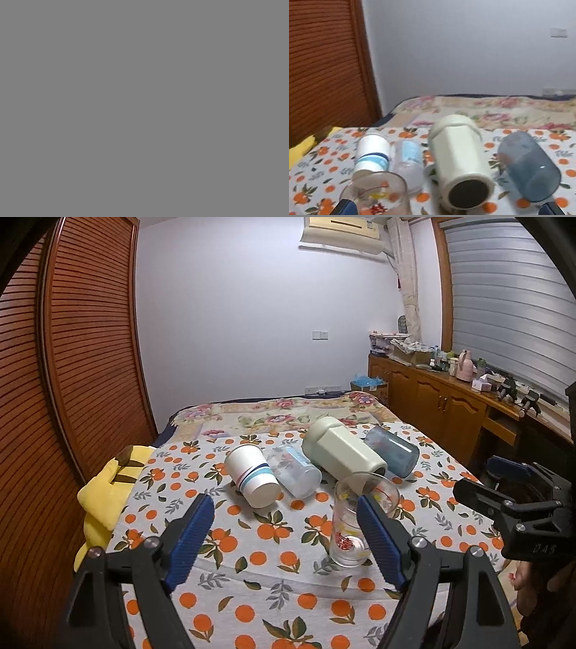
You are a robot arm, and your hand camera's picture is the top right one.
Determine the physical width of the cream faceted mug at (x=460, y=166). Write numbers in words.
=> Seventy millimetres.
